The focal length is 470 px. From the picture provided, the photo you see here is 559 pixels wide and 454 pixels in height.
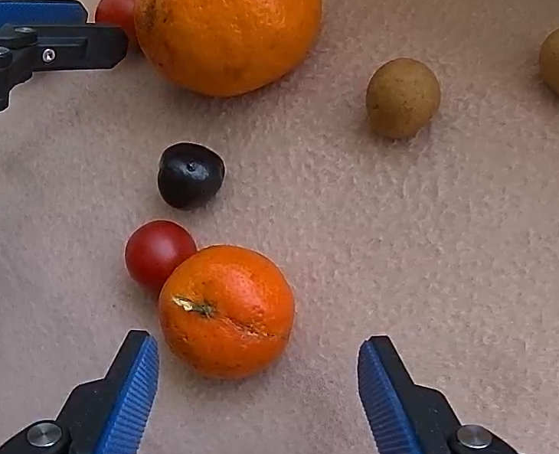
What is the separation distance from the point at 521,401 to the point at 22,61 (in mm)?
188

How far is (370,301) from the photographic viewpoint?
0.14 metres

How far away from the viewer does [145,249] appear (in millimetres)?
150

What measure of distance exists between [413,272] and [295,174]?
0.174 feet

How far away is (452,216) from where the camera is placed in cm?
14.6

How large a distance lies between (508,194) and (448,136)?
0.094 feet

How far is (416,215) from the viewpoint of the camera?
0.15 m

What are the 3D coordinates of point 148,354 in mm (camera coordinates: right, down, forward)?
(-32, 31, 108)

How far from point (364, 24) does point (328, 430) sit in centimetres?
15.0

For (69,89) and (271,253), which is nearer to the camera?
(271,253)

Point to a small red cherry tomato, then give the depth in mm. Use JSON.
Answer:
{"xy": [159, 252], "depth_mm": 150}

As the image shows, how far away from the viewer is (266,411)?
0.468 feet

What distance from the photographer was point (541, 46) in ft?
0.46

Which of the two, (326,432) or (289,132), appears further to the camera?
(289,132)

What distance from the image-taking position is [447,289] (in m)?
0.14

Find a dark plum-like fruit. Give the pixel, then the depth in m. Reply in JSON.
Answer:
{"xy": [190, 174], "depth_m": 0.157}

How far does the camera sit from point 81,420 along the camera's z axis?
0.257ft

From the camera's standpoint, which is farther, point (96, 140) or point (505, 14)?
point (96, 140)

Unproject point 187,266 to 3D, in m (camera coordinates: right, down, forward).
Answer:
(-0.027, 0.011, 0.135)
